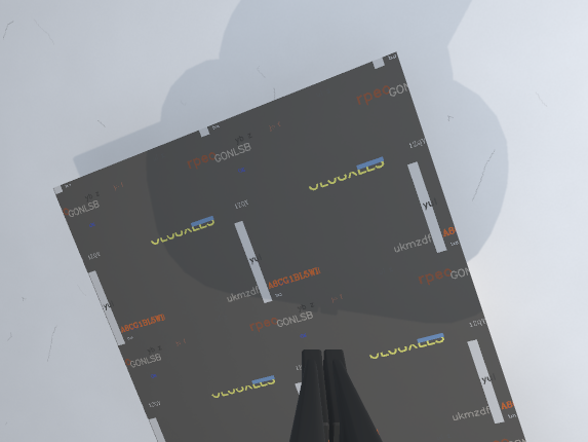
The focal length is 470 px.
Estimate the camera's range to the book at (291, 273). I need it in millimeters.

183 millimeters

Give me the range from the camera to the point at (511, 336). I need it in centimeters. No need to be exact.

20 centimeters

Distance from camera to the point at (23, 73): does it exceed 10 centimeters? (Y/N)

Y

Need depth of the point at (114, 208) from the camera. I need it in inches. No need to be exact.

8 inches

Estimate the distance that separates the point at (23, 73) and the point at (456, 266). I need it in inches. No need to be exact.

8 inches

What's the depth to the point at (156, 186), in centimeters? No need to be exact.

19 centimeters

